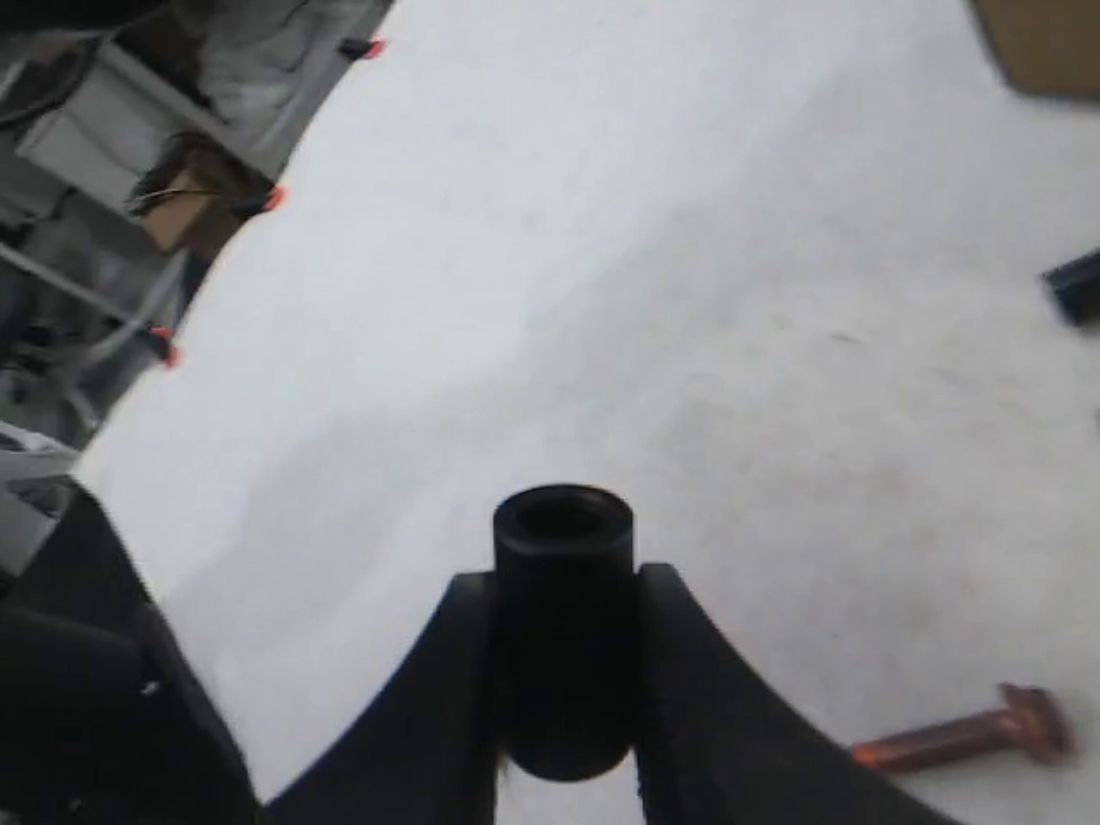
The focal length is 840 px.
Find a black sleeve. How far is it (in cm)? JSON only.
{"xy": [566, 664], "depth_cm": 10.3}
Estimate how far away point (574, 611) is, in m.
0.101
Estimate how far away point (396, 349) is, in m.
0.527
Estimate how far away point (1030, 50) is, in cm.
34.2
